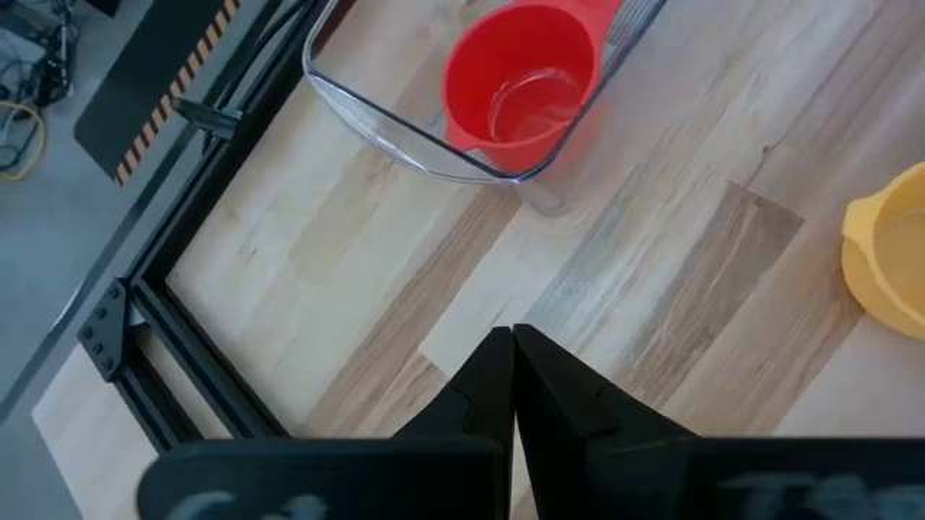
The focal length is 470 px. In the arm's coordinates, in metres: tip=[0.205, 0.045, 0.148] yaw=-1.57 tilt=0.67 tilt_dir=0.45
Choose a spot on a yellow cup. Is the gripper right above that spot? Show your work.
Yellow cup: at (901, 259)
Spot straight below the gripper: (584, 366)
Offset right in the image: about 0.150 m
Offset up in the image: about 0.046 m
Image right, in the arm's axes = (cos(yaw), sin(yaw)) = (cos(-1.57), sin(-1.57)) = (0.001, -1.000)
Image up, in the arm's axes = (-sin(yaw), cos(yaw)) = (1.000, 0.001)
Move = offset right * image right + offset up * image up = 0.150 * (0.001, -1.000) + 0.046 * (1.000, 0.001) = (0.046, -0.150) m
Target = tip + move = (0.205, 0.045) + (0.046, -0.150) = (0.251, -0.105) m
Length of the move = sqrt(0.046^2 + (-0.150)^2) = 0.157 m
Lined up (within 0.02 m)? 0.157 >= 0.02, so no
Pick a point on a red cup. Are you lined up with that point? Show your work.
Red cup: at (522, 74)
Spot straight below the gripper: (584, 366)
Offset right in the image: about -0.025 m
Offset up in the image: about 0.183 m
Image right, in the arm's axes = (cos(yaw), sin(yaw)) = (cos(-1.57), sin(-1.57)) = (0.001, -1.000)
Image up, in the arm's axes = (-sin(yaw), cos(yaw)) = (1.000, 0.001)
Move = offset right * image right + offset up * image up = -0.025 * (0.001, -1.000) + 0.183 * (1.000, 0.001) = (0.183, 0.025) m
Target = tip + move = (0.205, 0.045) + (0.183, 0.025) = (0.388, 0.070) m
Length of the move = sqrt(0.183^2 + 0.025^2) = 0.185 m
Lined up (within 0.02 m)? 0.185 >= 0.02, so no
